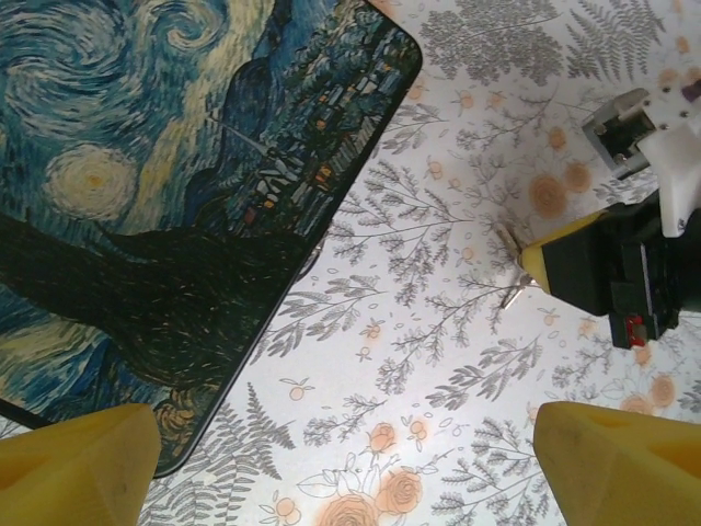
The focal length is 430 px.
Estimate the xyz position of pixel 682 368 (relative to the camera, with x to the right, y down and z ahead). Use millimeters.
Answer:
(298, 95, 383)

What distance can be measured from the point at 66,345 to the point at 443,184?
0.257m

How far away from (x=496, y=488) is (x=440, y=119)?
27.7cm

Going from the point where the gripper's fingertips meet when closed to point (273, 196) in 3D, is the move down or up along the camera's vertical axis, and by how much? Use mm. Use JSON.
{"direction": "up", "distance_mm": 64}

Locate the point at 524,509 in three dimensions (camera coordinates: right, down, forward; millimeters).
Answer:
(125, 180, 310)

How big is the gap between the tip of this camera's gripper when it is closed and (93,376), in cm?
11.9

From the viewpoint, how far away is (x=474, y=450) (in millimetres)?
303

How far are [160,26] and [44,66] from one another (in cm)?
4.9

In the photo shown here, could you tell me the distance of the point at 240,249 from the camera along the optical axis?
0.601 ft

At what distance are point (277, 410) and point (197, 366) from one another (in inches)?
4.09

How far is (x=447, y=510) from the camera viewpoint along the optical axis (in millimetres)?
290

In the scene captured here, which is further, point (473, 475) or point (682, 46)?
point (682, 46)

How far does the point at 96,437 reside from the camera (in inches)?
2.94

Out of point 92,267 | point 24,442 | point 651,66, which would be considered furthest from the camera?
point 651,66

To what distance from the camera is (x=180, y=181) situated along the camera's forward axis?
0.586 feet

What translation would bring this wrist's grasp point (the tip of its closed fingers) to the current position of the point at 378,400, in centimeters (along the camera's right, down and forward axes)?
(1.4, 5.7, 19.1)

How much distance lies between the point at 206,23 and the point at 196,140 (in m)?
0.056

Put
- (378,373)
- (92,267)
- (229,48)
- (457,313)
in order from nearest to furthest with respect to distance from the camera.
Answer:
(92,267)
(229,48)
(378,373)
(457,313)

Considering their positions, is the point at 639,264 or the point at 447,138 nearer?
the point at 639,264

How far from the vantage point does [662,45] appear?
0.434 meters

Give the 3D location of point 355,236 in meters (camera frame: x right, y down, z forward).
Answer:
(0.001, -0.019, 0.294)

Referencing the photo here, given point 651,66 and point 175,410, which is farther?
point 651,66

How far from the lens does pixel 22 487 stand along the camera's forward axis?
0.199 ft

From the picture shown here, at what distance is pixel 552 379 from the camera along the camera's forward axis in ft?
1.095

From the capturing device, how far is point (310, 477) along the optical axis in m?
0.263

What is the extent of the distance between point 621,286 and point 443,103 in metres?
0.189

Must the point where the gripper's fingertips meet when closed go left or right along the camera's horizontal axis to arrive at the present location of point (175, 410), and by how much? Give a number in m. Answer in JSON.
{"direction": "left", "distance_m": 0.072}
